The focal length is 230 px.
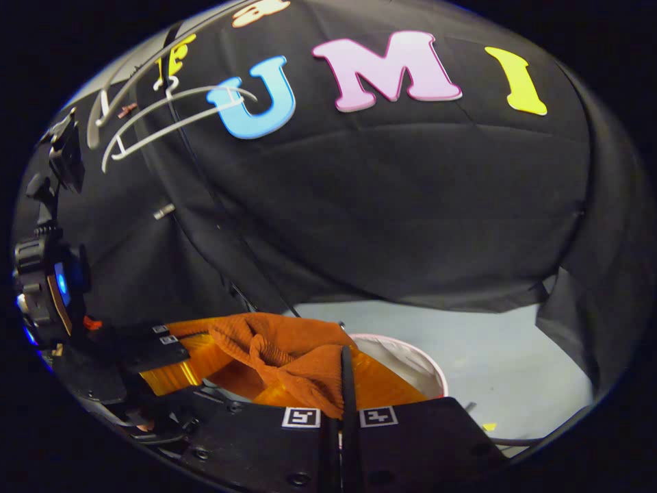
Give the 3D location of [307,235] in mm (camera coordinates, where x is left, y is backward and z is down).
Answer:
(81, -848, -47)

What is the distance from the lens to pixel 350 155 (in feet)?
1.90

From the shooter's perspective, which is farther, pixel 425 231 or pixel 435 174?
pixel 425 231

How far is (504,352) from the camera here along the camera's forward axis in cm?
66.5

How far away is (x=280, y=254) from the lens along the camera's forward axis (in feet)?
3.24

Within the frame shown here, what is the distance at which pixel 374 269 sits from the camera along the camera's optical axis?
2.936ft

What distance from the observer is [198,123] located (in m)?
0.58

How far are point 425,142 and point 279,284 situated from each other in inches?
38.29

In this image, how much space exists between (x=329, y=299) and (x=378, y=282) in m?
0.39

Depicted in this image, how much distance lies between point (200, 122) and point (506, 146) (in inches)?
39.25

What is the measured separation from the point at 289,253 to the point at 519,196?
0.94 meters

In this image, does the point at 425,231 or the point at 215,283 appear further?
the point at 215,283

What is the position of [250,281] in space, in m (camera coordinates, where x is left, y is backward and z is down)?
(0.410, -1.092, 0.208)

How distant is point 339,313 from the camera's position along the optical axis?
1.25m

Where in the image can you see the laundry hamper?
(413, 359)

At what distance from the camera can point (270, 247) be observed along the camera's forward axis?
0.96m

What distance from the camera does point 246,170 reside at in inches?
27.41

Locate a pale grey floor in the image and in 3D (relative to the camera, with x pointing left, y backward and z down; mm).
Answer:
(499, 357), at (-799, -664, 587)

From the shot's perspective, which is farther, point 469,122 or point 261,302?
point 261,302
